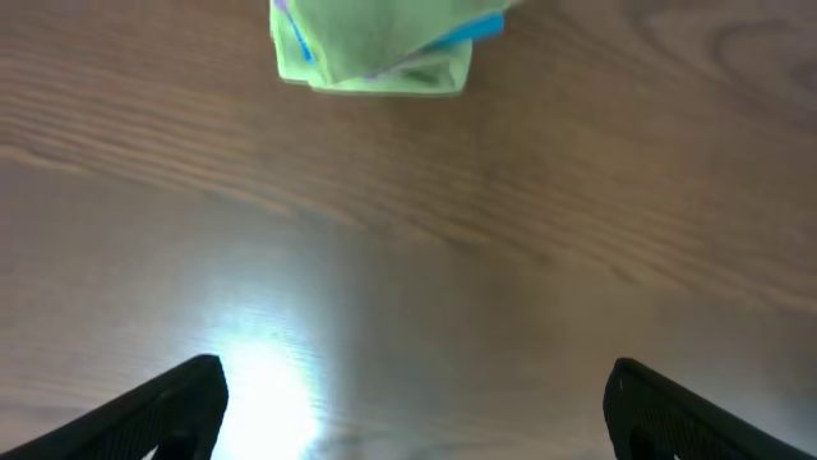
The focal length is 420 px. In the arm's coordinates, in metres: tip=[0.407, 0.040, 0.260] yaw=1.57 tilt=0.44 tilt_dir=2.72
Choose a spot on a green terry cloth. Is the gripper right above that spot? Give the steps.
Green terry cloth: at (432, 74)
Going straight down, the gripper lands at: (350, 251)
Gap right in the image ≈ 0.067 m
Gap up in the image ≈ 0.149 m
Image right, in the arm's axes = (cos(yaw), sin(yaw)) = (cos(1.57), sin(1.57)) = (0.001, 1.000)
Image up, in the arm's axes = (-sin(yaw), cos(yaw)) = (-1.000, 0.001)
Move = gap right · image right + gap up · image up = 0.067 · (0.001, 1.000) + 0.149 · (-1.000, 0.001) = (-0.149, 0.067) m
New position = tip + move = (0.407, 0.040) + (-0.149, 0.067) = (0.258, 0.107) m
Distance to move = √((-0.149)² + 0.067²) = 0.163 m
Lined up (within 0.02 m)? 0.163 ≥ 0.02, so no
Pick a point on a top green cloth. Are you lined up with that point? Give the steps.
Top green cloth: at (364, 33)
Going straight down, the gripper lands at: (350, 251)
Gap right in the image ≈ 0.003 m
Gap up in the image ≈ 0.140 m
Image right, in the arm's axes = (cos(yaw), sin(yaw)) = (cos(1.57), sin(1.57)) = (0.001, 1.000)
Image up, in the arm's axes = (-sin(yaw), cos(yaw)) = (-1.000, 0.001)
Move = gap right · image right + gap up · image up = 0.003 · (0.001, 1.000) + 0.140 · (-1.000, 0.001) = (-0.140, 0.003) m
New position = tip + move = (0.407, 0.040) + (-0.140, 0.003) = (0.267, 0.043) m
Distance to move = √((-0.140)² + 0.003²) = 0.140 m
Lined up (within 0.02 m)? 0.140 ≥ 0.02, so no
